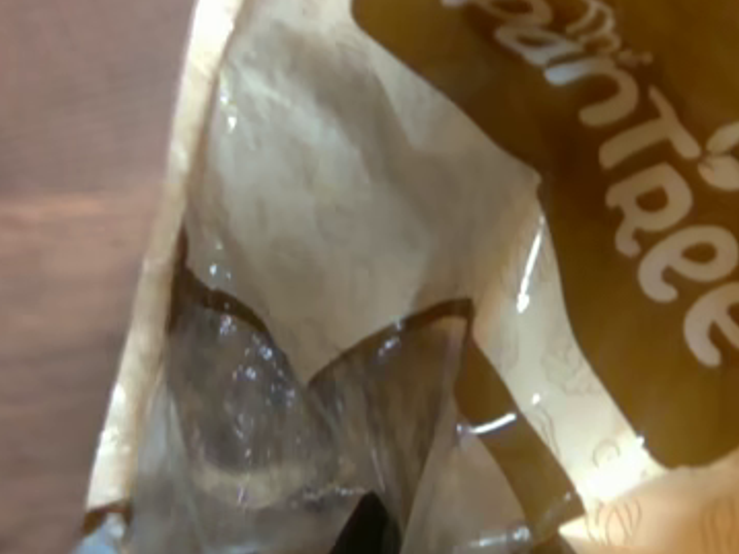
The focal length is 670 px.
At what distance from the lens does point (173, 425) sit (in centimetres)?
33.0

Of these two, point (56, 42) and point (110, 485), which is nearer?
point (56, 42)

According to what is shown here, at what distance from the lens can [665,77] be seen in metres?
0.346

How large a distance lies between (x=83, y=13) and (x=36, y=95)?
4.3 cm

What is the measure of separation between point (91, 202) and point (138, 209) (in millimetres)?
21

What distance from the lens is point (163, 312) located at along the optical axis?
33.5cm

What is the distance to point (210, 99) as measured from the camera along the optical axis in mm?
324

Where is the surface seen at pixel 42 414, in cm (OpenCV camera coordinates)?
(-15.6, 6.7, 33.6)

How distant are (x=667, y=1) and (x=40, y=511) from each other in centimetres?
41.0

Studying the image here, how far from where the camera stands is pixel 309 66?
325 mm

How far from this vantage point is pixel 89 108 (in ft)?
1.057

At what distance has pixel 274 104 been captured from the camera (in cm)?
32.4

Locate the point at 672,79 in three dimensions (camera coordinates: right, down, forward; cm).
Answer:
(16.3, -10.6, 34.7)

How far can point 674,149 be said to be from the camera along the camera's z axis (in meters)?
0.347

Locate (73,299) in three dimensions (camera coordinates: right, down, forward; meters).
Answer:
(-0.139, 0.011, 0.331)

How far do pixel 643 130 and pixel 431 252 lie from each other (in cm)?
13.4

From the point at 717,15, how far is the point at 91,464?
1.294ft

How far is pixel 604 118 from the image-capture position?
344mm

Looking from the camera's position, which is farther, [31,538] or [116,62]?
[31,538]

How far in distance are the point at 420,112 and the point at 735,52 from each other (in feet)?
0.579
